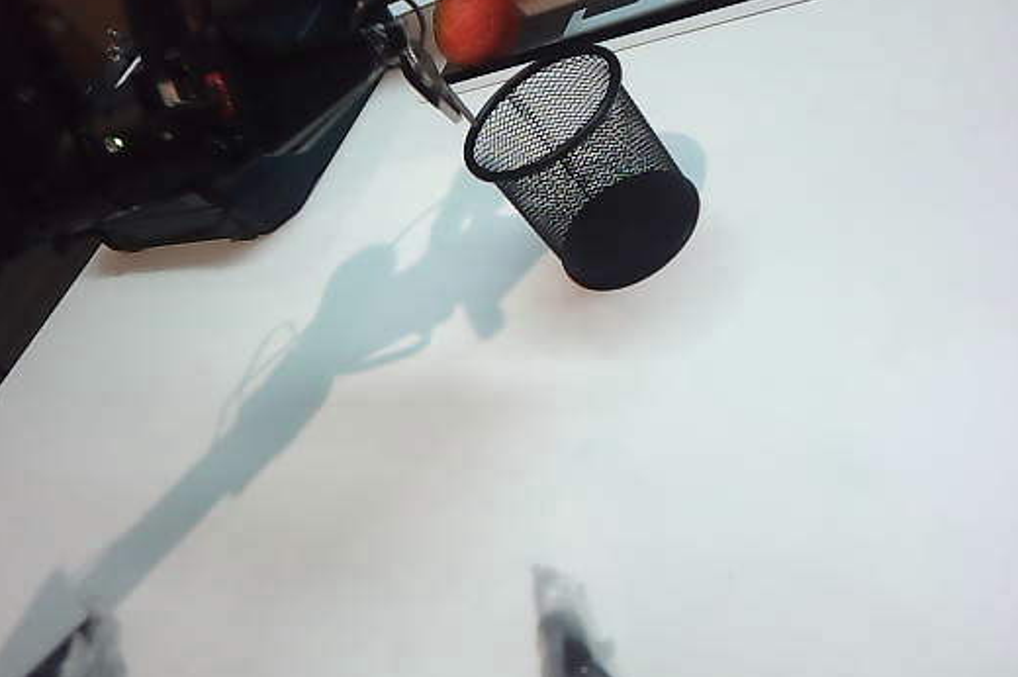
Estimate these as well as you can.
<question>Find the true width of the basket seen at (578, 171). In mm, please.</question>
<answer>79 millimetres</answer>
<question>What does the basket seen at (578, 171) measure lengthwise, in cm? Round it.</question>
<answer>13 centimetres</answer>
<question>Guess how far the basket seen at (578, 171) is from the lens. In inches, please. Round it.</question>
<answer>17 inches</answer>
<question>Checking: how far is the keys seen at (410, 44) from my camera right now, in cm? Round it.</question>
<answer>41 centimetres</answer>
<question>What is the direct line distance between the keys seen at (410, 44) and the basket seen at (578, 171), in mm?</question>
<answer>102 millimetres</answer>
